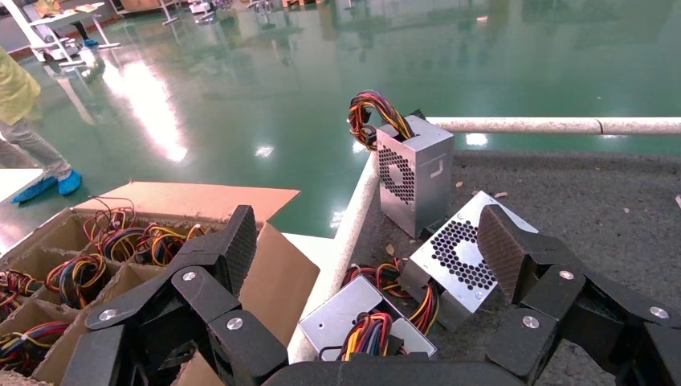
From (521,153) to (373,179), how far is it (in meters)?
0.301

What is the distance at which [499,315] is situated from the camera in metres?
0.412

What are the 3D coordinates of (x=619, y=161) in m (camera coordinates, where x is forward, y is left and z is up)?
(0.608, -0.485, 0.062)

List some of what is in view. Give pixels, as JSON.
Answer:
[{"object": "supply", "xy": [346, 314]}]

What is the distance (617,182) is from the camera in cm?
57.0

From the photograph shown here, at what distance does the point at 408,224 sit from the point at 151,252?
373 millimetres

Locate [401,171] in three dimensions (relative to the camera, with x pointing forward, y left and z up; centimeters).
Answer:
(48.9, -8.1, 3.5)

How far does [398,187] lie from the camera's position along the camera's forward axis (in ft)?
1.674

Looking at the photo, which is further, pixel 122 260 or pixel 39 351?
pixel 122 260

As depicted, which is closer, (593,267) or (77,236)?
(593,267)

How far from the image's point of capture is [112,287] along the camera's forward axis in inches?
18.57

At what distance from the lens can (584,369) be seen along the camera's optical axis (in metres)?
0.353

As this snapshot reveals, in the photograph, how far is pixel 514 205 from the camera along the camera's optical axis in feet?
1.835

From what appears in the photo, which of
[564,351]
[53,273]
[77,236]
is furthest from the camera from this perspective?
[77,236]

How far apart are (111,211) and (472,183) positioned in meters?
0.610

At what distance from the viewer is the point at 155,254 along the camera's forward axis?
1.596 ft

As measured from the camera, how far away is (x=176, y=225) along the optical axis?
547mm

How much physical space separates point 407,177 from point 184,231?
0.349 m
